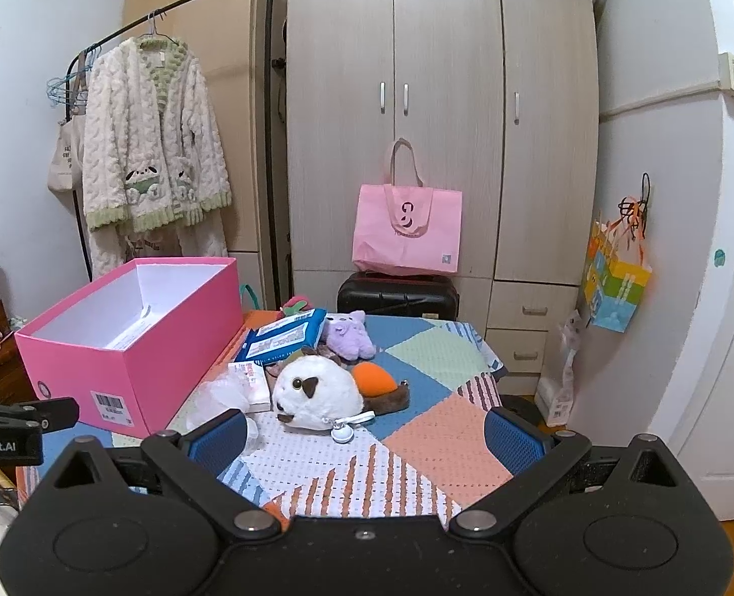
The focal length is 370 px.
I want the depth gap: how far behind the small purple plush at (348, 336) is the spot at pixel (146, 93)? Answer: 0.395 meters behind.
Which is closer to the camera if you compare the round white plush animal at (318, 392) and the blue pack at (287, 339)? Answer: Should be the round white plush animal.
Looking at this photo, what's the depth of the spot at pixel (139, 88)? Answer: Roughly 0.845 meters from the viewpoint.
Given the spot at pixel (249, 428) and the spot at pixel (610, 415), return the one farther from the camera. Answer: Looks like the spot at pixel (610, 415).
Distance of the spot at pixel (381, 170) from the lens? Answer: Its depth is about 1.150 meters.
